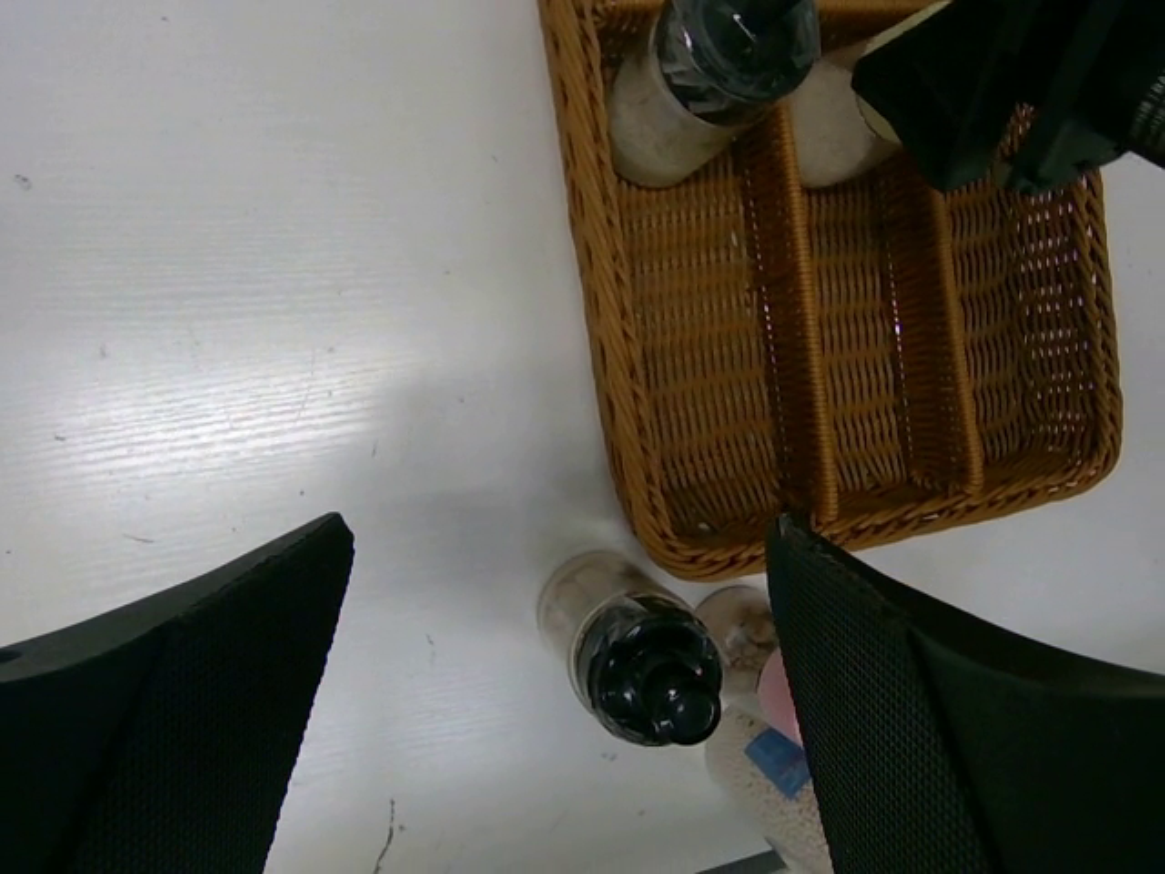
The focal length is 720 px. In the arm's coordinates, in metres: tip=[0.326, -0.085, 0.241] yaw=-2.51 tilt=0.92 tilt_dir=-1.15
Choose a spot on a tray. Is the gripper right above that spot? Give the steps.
Tray: pixel (701, 274)
Where the gripper would land: (456, 479)
Offset right in the picture ≈ 0.131 m
Offset up in the picture ≈ 0.113 m
Picture right, in the arm's axes = (cos(yaw), sin(yaw)) = (cos(-2.51), sin(-2.51)) = (-0.807, -0.590)
Picture up, in the arm's axes = (-sin(yaw), cos(yaw)) = (0.590, -0.807)
Move = offset right * picture right + offset up * picture up = 0.131 * (-0.807, -0.590) + 0.113 * (0.590, -0.807) = (-0.039, -0.168) m
Goal = tip + move = (0.326, -0.085) + (-0.039, -0.168) = (0.287, -0.253) m
Length of the move = sqrt((-0.039)^2 + (-0.168)^2) = 0.172 m
Lined up (within 0.02 m)? 0.172 >= 0.02, so no
